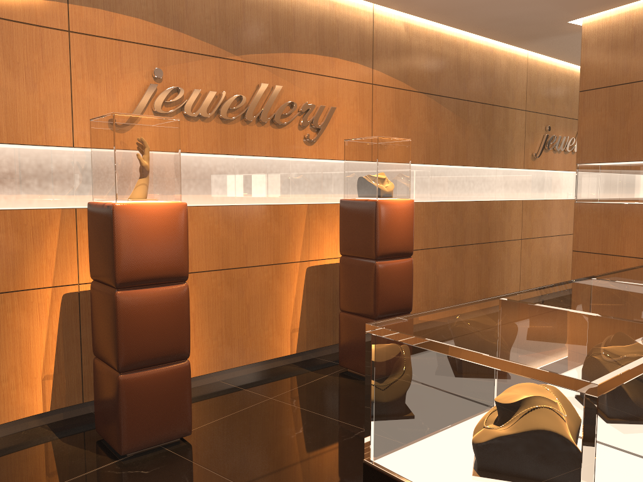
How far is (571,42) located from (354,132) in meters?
3.19

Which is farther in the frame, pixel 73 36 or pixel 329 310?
pixel 329 310

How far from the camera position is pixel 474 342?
1278 mm

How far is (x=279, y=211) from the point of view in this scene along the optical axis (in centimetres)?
480

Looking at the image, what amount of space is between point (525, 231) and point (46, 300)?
5863 millimetres

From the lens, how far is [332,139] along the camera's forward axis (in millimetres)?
5122

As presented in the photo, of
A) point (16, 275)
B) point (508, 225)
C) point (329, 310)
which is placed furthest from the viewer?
point (508, 225)

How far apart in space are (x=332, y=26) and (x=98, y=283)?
122 inches

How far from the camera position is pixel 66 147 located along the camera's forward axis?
12.0ft

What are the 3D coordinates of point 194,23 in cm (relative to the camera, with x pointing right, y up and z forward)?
(-95, 163, 418)

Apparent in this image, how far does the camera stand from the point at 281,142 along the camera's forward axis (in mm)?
4758

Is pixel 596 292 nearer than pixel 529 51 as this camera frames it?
Yes

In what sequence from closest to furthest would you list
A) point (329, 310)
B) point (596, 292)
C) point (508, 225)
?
point (596, 292) < point (329, 310) < point (508, 225)

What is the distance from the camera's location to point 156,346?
3290 mm

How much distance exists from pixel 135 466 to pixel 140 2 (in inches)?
120

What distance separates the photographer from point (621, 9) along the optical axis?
5.36 metres

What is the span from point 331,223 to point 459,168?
2011 mm

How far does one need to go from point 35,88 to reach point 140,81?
27.4 inches

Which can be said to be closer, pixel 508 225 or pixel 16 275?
pixel 16 275

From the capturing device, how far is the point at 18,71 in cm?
344

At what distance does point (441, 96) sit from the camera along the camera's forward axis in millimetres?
6078

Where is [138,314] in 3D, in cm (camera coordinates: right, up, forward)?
(-105, -43, 321)

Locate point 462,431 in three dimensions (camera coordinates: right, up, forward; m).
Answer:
(0.31, -0.43, 1.24)
